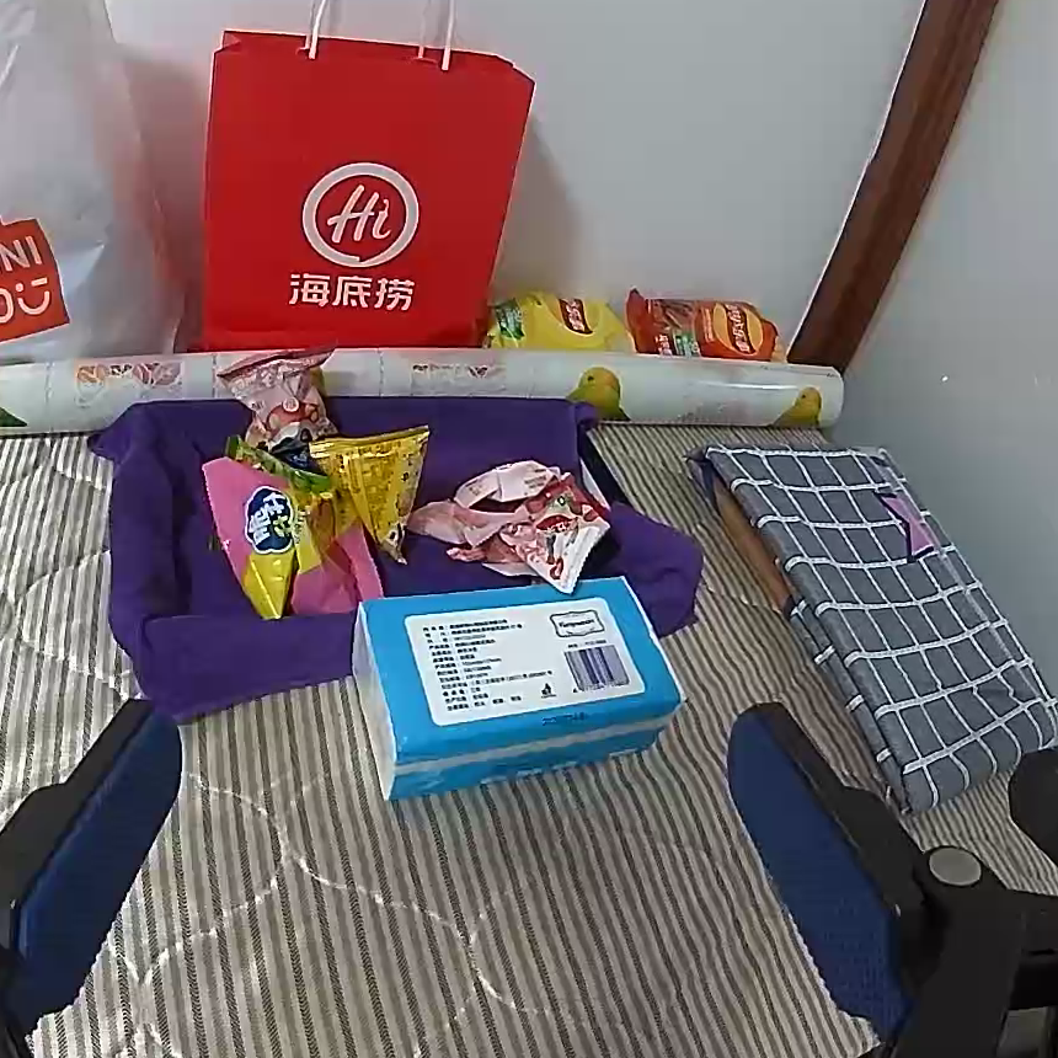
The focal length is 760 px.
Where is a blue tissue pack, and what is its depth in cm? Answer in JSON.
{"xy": [518, 684], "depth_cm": 35.7}
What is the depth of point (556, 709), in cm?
35.2
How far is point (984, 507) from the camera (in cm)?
64.1
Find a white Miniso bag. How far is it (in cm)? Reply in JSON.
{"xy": [1, 204], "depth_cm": 40.1}
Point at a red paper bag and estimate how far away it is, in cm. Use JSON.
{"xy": [364, 204], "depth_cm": 51.0}
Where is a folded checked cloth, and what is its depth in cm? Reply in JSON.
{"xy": [887, 598], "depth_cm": 51.5}
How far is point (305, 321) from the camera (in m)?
0.569
